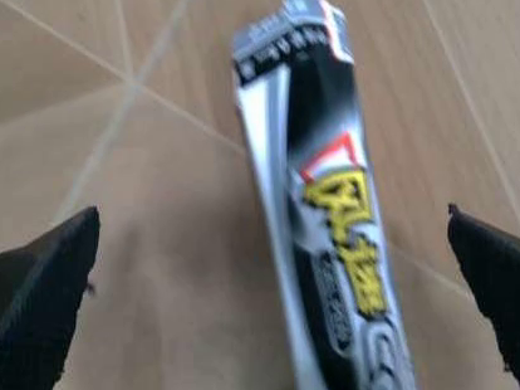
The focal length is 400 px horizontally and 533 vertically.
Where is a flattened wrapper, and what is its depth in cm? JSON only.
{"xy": [334, 250], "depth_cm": 12.7}
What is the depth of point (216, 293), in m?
0.16
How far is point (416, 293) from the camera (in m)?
0.16
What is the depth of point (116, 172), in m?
0.18
